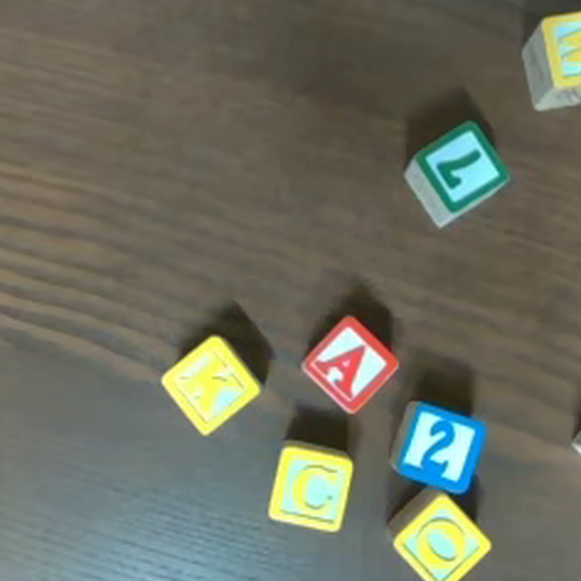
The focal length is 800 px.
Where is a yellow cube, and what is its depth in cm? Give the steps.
Location: (210, 385)
Edge pixels: (180, 408), (240, 361)
Size in pixels = sqrt((240 - 180)**2 + (408 - 361)**2) = 76 px
Real size ~ 3.1 cm
Distance from the camera = focal length * real size / size in pixels = 800 * 3.1 / 76 = 32.6 cm
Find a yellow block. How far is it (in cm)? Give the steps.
Location: (441, 545)
Edge pixels: (405, 507), (468, 570)
Size in pixels = sqrt((468 - 405)**2 + (570 - 507)**2) = 89 px
Real size ~ 3.5 cm
Distance from the camera = focal length * real size / size in pixels = 800 * 3.5 / 89 = 31.5 cm
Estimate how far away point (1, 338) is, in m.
0.360
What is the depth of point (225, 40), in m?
0.366
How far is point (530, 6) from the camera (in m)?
0.363
